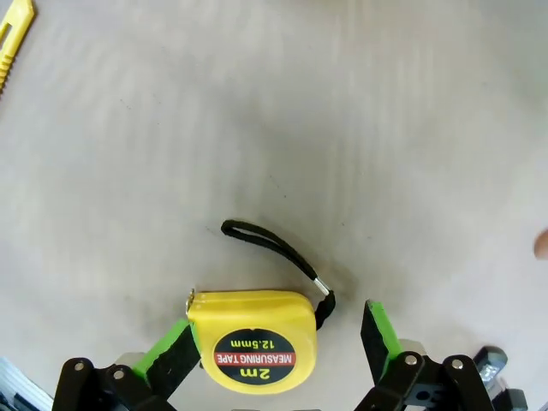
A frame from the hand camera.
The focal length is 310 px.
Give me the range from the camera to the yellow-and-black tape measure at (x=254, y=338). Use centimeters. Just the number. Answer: 13.5
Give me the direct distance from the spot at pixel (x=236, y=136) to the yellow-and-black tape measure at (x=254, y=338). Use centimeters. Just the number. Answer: 9.1
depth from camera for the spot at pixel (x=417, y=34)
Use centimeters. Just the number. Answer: 11.3
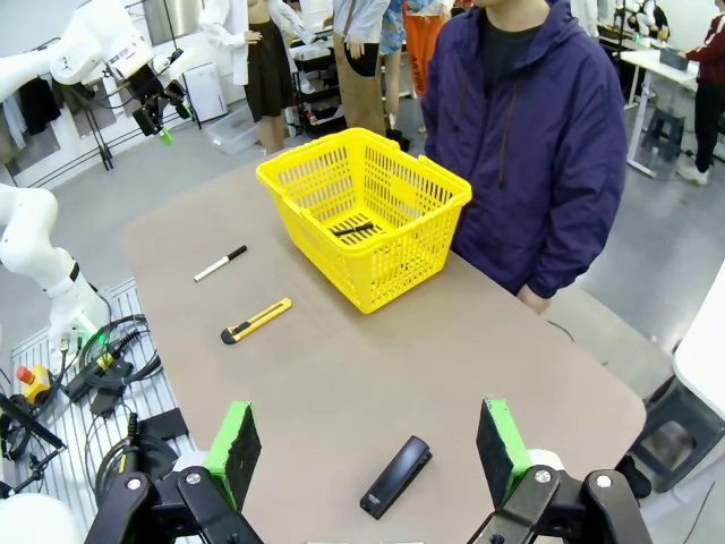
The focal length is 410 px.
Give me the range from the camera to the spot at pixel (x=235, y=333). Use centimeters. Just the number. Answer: 70.9
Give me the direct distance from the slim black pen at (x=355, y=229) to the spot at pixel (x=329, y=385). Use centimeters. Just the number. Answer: 37.8
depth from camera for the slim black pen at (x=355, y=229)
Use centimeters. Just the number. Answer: 88.7
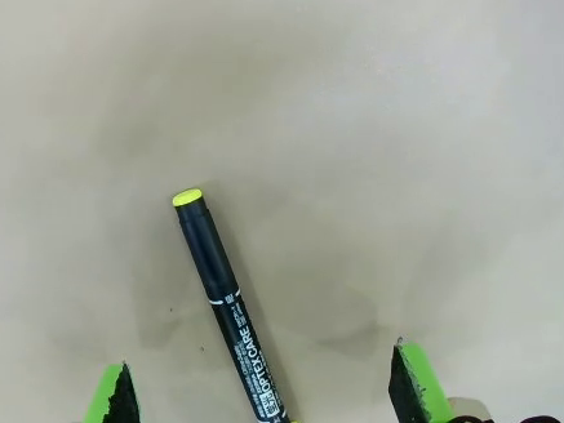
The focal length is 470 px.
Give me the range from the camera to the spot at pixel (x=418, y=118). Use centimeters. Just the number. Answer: 13.8
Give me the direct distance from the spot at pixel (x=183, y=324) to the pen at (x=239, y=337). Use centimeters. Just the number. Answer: 2.2
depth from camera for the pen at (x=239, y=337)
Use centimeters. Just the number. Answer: 14.8
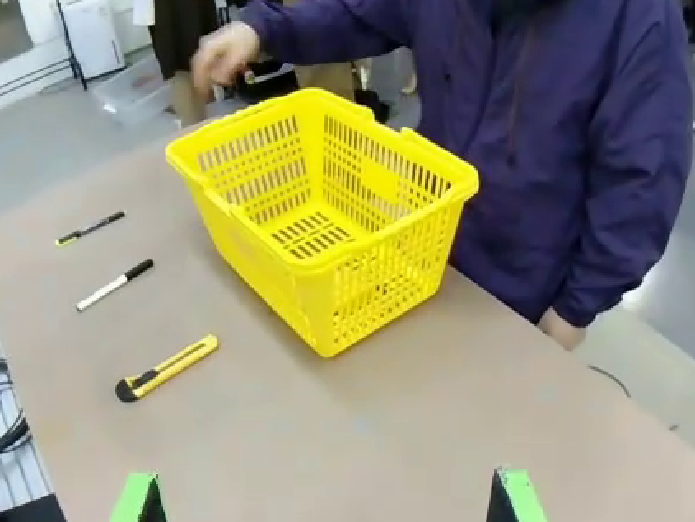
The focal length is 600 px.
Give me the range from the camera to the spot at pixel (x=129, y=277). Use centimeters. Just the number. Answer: 85.8
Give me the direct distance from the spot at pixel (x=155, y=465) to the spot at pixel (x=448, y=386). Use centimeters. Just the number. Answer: 34.7
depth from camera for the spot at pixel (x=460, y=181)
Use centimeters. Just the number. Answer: 68.0
